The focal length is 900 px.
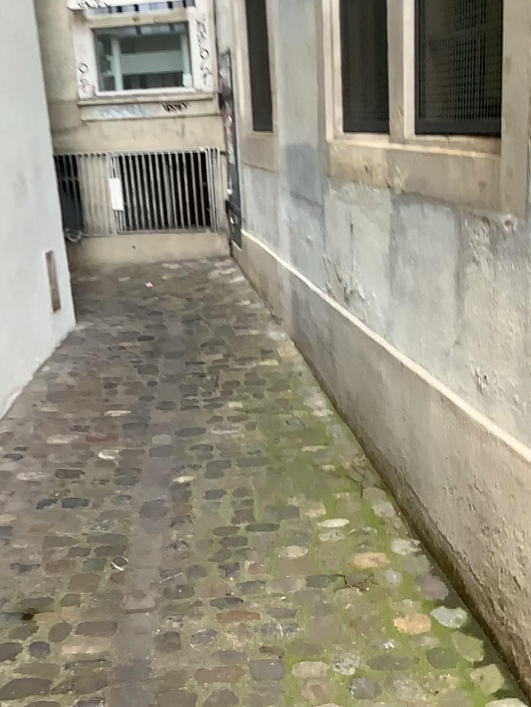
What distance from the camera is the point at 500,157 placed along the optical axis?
1.87 meters

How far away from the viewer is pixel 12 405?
379cm

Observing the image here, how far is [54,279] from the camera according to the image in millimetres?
4800

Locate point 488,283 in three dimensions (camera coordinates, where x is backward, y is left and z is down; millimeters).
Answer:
(-2024, -501, -156)

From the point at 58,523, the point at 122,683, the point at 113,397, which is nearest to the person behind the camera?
the point at 122,683

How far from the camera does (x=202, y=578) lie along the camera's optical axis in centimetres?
250

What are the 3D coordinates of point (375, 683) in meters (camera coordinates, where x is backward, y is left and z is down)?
(-2.04, -0.25, 0.76)

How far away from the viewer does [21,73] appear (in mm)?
4443

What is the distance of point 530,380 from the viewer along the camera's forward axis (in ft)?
6.08

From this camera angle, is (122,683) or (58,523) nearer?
(122,683)

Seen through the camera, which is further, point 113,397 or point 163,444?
point 113,397

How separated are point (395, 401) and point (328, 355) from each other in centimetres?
88

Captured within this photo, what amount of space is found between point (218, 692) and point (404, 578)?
2.13ft

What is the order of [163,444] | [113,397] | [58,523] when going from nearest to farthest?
[58,523] < [163,444] < [113,397]

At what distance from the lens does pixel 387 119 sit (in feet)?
8.86

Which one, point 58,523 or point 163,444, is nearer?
point 58,523

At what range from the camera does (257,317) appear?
15.8ft

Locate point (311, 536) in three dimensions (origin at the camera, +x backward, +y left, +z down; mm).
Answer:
(-2675, -138, 548)

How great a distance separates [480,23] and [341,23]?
125 cm

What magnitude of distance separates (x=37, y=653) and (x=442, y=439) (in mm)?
1173

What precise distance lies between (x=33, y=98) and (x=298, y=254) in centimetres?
178

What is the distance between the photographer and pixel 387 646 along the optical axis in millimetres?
2172

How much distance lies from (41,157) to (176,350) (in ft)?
4.33
